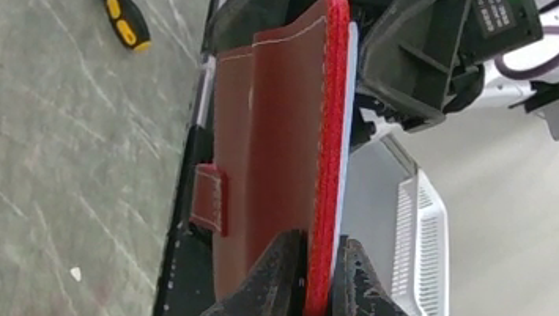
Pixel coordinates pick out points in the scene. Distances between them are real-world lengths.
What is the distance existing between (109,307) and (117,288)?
0.059 ft

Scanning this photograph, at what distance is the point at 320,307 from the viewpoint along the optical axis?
0.102m

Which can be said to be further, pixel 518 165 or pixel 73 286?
pixel 518 165

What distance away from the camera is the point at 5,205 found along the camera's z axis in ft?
1.502

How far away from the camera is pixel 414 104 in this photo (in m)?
0.307

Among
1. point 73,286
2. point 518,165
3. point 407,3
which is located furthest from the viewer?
point 518,165

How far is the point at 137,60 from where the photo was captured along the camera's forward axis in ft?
2.053

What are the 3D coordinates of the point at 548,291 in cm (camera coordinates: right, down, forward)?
(79.4, 39.4, 192.3)

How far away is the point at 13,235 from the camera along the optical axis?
454mm

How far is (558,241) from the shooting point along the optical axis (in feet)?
5.534

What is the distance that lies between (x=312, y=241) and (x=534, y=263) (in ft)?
6.002

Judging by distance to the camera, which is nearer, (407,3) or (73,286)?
(407,3)

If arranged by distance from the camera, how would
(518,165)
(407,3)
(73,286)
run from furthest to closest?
1. (518,165)
2. (73,286)
3. (407,3)

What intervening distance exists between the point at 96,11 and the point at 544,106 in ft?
1.412

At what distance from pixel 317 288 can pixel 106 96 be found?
19.51 inches

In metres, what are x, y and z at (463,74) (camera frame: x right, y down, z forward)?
(0.129, -0.058, 0.463)

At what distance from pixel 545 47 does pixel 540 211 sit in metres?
1.109

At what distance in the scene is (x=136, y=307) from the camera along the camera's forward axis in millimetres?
517

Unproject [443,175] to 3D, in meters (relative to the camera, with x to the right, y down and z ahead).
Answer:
(0.360, 0.038, 1.459)

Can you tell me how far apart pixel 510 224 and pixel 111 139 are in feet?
4.227

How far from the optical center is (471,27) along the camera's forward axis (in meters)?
0.402

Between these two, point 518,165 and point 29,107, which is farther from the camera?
point 518,165

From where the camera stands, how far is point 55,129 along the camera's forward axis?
517 mm
